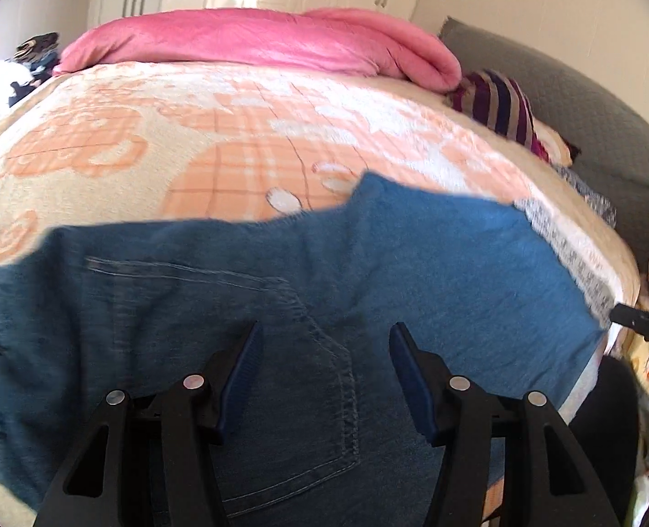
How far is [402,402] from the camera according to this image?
0.114 metres

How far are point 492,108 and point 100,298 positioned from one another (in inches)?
48.58

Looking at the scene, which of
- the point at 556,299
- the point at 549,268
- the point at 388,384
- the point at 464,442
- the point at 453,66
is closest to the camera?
the point at 464,442

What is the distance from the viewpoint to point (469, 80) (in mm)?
982

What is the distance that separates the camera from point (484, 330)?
155 millimetres

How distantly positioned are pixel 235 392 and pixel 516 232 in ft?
1.020

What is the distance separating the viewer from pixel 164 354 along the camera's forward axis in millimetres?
92

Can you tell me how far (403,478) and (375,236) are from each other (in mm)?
142

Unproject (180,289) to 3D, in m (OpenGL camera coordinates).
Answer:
(-0.061, -0.012, -0.109)

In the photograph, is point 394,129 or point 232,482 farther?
point 394,129

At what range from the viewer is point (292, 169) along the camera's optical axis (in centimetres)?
23.9

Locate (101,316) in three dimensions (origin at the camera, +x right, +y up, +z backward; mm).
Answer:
(-90, -22, -85)

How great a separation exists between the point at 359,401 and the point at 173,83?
52.2 cm

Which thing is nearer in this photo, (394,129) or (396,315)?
(396,315)

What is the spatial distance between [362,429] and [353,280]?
0.254 feet

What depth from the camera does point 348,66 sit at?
744mm

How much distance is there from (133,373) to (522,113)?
52.39 inches

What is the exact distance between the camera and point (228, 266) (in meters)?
0.128

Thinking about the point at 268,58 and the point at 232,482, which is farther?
the point at 268,58

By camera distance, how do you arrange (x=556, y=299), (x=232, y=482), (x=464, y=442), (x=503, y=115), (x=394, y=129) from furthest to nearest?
(x=503, y=115), (x=394, y=129), (x=556, y=299), (x=232, y=482), (x=464, y=442)

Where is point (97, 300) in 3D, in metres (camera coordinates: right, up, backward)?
(-0.093, -0.016, -0.086)

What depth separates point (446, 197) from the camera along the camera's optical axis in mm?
254

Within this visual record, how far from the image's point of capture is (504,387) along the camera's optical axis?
0.427ft
